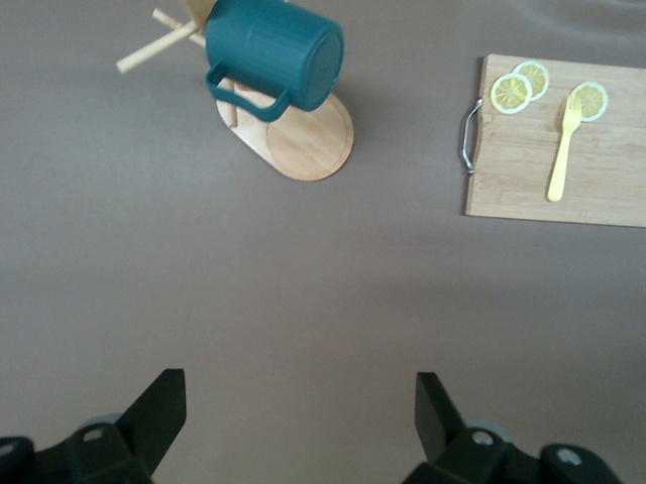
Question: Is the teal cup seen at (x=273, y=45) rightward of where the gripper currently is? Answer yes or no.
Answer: No.

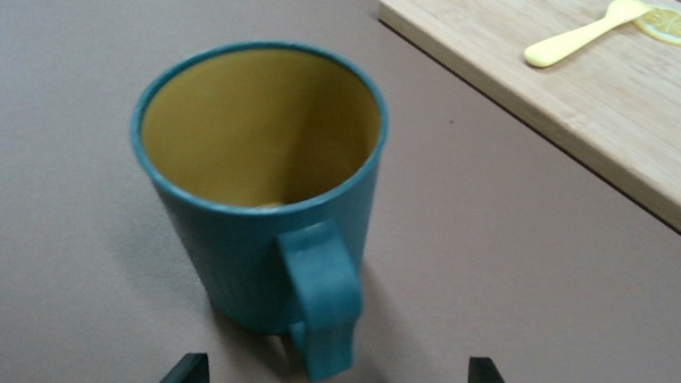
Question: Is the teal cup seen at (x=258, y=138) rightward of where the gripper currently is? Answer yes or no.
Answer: No.

